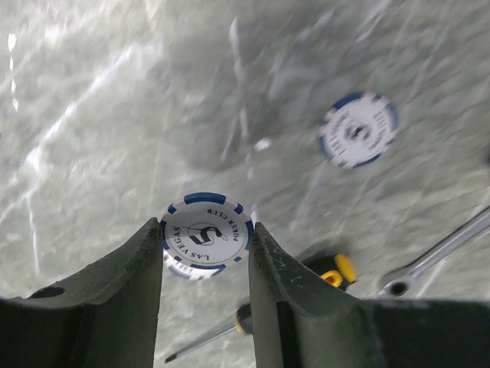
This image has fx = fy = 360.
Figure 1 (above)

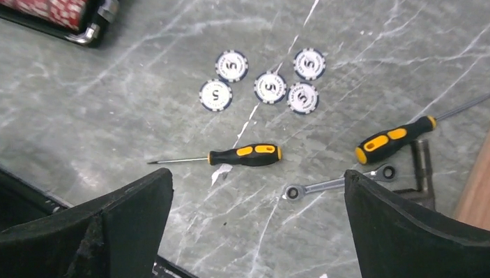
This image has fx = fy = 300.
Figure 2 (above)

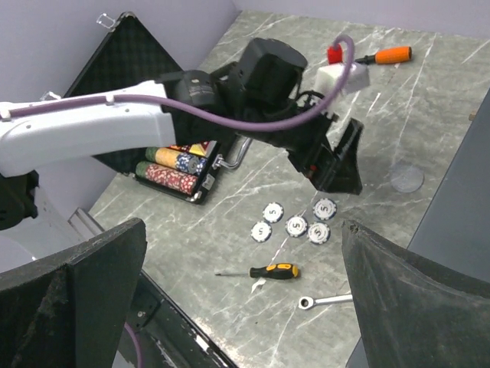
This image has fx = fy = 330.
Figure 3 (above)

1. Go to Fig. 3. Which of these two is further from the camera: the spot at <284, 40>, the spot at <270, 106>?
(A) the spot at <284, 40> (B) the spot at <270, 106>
A
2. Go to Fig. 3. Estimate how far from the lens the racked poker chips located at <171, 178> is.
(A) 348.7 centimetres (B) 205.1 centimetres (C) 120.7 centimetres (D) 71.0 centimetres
D
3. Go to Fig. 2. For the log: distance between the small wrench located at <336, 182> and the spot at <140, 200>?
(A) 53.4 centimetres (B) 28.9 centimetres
B
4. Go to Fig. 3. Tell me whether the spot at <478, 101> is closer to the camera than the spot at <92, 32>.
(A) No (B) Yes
B
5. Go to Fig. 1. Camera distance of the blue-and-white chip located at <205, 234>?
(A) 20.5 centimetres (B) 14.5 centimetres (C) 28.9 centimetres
B
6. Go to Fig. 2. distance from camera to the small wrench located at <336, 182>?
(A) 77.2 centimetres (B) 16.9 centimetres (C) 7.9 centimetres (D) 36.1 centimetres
D
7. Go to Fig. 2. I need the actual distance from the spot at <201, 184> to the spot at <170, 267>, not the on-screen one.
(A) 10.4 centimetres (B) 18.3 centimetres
A
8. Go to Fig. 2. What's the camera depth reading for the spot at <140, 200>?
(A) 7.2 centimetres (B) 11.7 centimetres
B
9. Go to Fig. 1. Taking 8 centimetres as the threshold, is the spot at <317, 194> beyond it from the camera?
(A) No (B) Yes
B
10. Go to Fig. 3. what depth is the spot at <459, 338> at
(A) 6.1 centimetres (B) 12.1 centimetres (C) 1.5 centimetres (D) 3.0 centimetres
A
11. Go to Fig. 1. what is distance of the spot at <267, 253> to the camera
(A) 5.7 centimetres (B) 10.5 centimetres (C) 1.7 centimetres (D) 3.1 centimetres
B
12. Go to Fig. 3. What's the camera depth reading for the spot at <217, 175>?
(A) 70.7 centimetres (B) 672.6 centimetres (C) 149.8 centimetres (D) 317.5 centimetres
A
